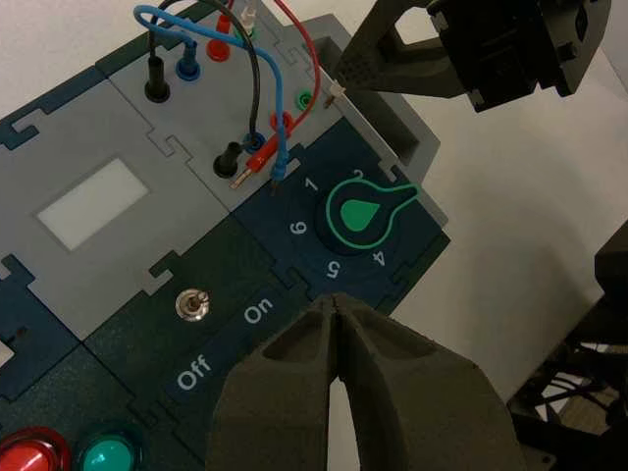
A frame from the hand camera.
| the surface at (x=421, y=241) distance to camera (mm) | 276 |
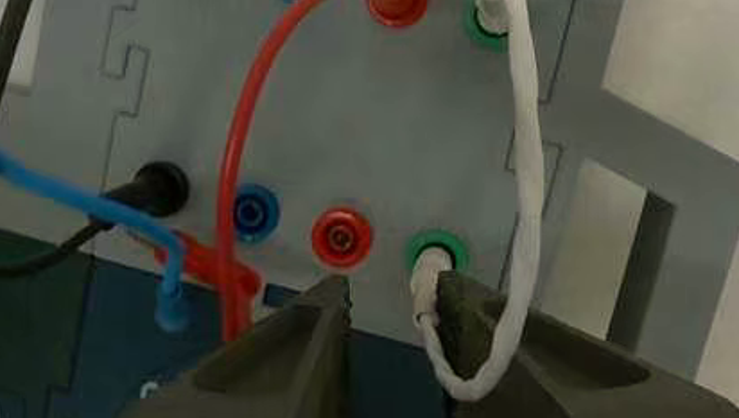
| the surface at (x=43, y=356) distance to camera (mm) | 196 |
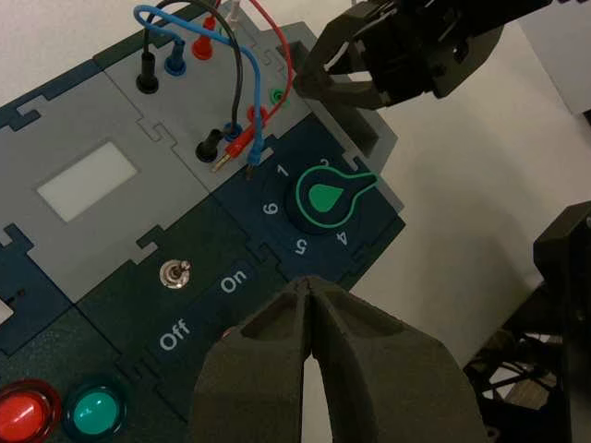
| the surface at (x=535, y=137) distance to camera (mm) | 510 |
